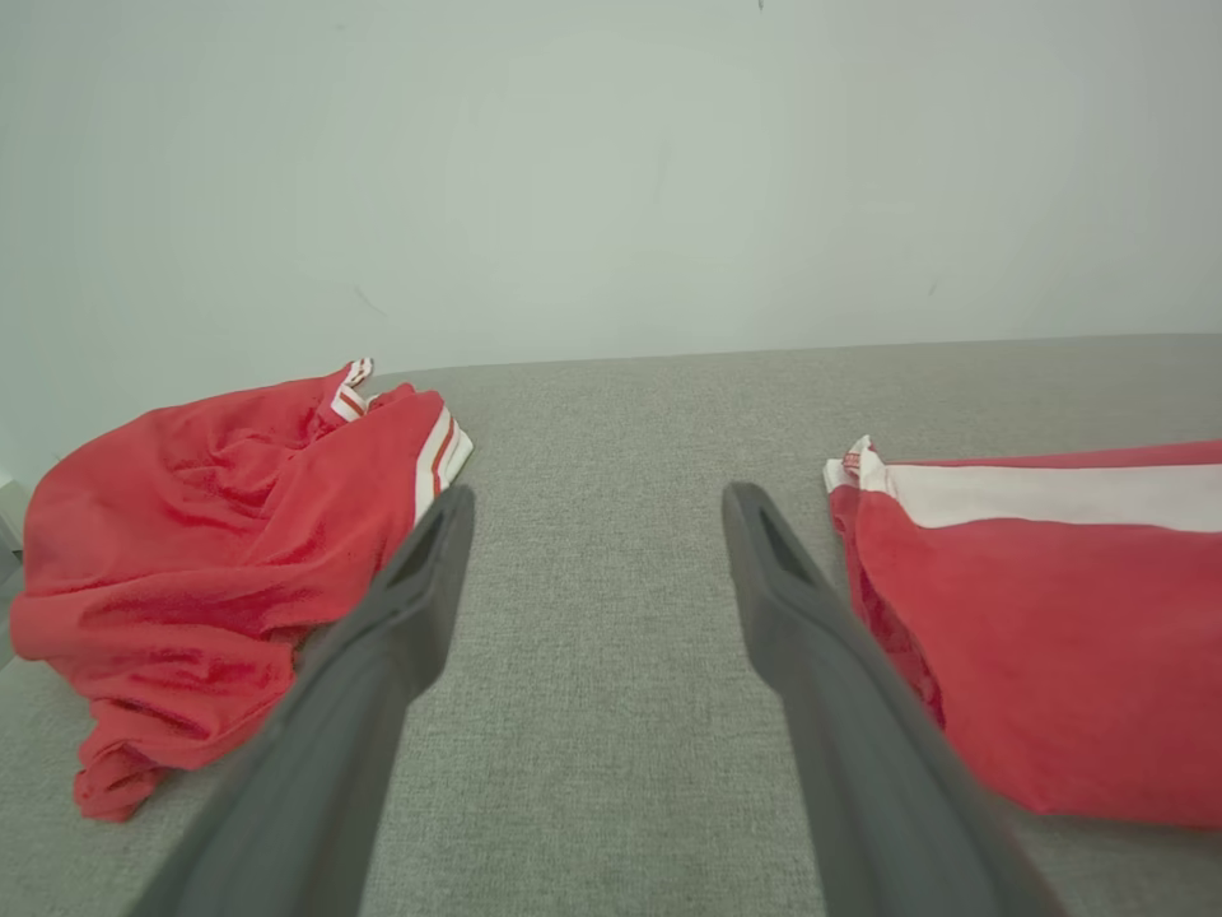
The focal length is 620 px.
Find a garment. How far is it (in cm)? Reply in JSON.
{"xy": [219, 520], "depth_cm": 29.2}
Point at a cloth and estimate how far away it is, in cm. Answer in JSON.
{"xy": [1130, 606], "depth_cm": 21.4}
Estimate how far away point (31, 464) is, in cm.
79.8
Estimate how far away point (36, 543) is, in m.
0.276
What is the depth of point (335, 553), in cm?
25.9
